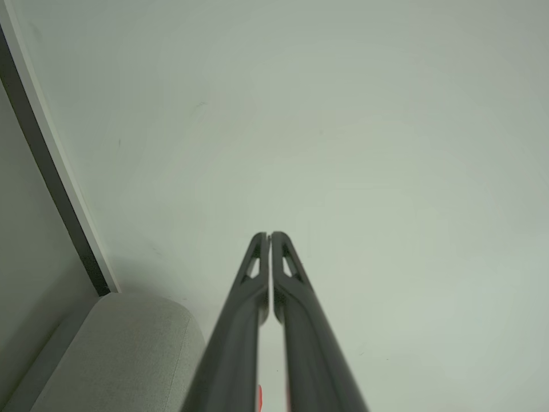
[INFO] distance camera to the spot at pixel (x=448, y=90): 54.6 cm
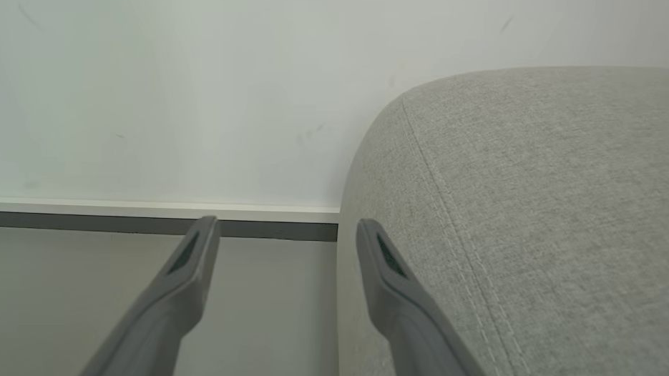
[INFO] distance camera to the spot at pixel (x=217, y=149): 51.3 cm
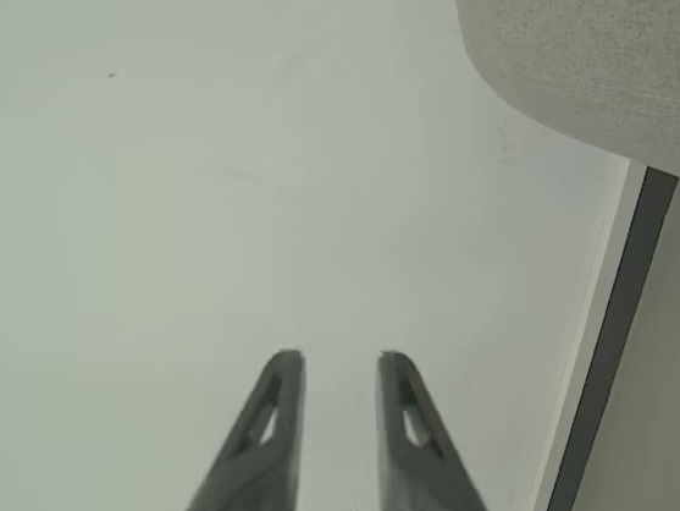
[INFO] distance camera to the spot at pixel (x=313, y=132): 60.4 cm
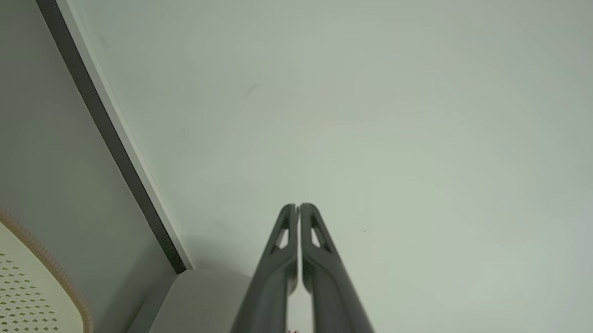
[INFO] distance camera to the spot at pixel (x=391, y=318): 93.5 cm
